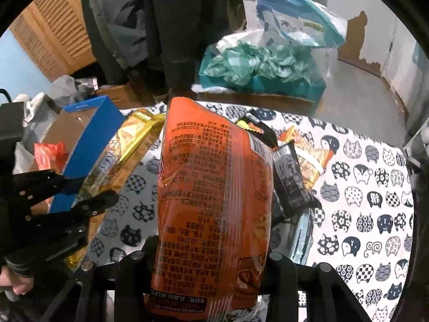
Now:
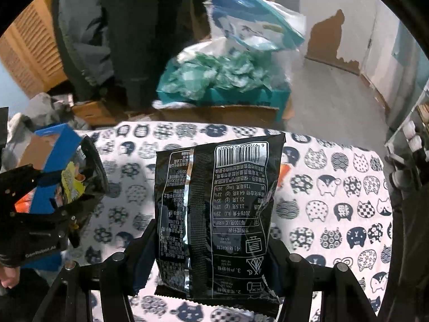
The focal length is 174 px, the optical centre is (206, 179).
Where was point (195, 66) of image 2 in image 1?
[238, 53]
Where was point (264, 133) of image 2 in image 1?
[309, 121]
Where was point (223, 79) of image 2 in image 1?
[267, 69]
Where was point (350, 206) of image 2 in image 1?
[380, 195]
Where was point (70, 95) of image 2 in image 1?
[94, 79]
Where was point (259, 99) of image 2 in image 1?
[296, 91]
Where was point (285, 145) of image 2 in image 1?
[327, 134]
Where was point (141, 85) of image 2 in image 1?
[182, 67]
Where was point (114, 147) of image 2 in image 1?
hidden
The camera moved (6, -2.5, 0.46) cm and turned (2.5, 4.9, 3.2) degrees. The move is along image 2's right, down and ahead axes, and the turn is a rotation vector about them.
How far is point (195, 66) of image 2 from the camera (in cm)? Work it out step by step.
In image 1: (238, 53)
Lens distortion: too large to triangulate
Depth ≈ 35.0 cm
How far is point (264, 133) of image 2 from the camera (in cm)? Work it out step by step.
In image 1: (309, 121)
Lens distortion: too large to triangulate
Depth ≈ 28.0 cm
